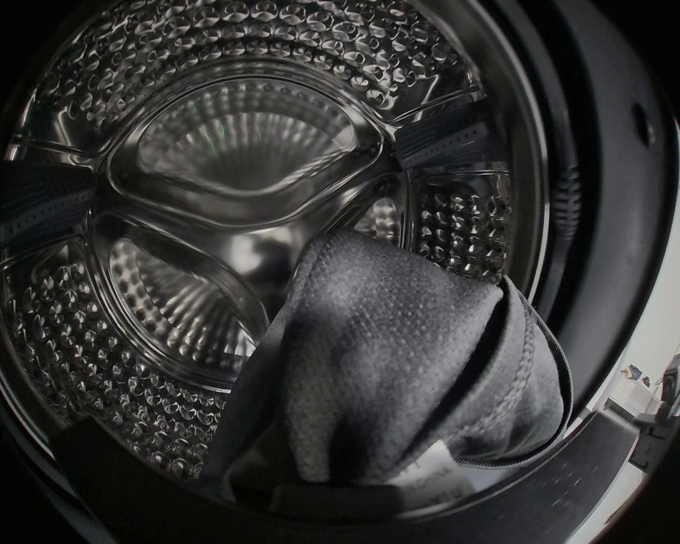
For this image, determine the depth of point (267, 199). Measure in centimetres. 20.4 cm
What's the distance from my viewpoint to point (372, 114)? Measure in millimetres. 218 mm
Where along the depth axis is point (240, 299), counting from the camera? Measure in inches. 9.0 in
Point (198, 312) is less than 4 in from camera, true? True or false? False
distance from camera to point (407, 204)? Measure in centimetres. 29.3 cm
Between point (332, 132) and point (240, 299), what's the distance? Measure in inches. 10.3 in
